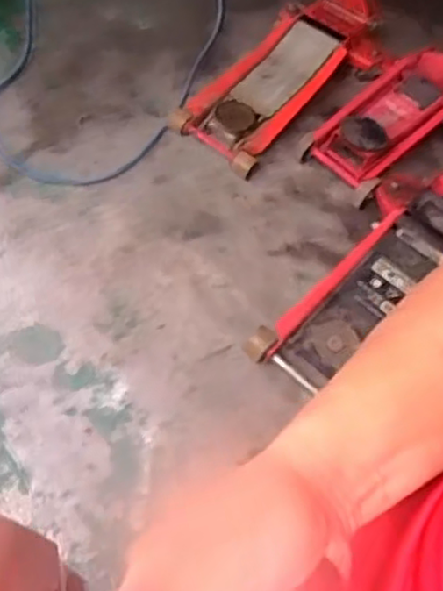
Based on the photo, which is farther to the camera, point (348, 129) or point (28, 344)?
point (348, 129)

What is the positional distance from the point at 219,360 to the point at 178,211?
0.426 m

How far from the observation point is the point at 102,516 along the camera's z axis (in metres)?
1.359

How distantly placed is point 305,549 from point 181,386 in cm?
116.7

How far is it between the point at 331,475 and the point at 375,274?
1229 mm

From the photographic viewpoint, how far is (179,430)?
4.620 ft

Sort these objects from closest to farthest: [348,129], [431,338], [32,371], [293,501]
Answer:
[293,501] < [431,338] < [32,371] < [348,129]

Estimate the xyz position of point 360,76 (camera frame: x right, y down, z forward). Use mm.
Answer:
(419, -675, 2067)

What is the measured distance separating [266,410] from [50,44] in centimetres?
125.7

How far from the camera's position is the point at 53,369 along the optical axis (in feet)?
4.829

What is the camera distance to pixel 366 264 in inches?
60.91

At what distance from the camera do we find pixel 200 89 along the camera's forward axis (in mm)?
1905

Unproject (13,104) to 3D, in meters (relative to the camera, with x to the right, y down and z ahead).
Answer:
(-0.587, -0.542, 1.789)

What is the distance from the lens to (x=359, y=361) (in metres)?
0.388

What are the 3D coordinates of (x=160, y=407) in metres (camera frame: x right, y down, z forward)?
(-0.131, 0.228, 1.431)

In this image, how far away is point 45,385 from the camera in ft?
4.779

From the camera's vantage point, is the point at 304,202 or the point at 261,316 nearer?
the point at 261,316

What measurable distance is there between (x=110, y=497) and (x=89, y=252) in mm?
563

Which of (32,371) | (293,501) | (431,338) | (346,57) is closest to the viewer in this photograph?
(293,501)

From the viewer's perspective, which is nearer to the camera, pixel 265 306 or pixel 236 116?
pixel 265 306

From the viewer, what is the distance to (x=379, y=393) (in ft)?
1.199

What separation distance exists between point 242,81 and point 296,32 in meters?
0.238

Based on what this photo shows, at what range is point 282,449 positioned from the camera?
32.7 centimetres
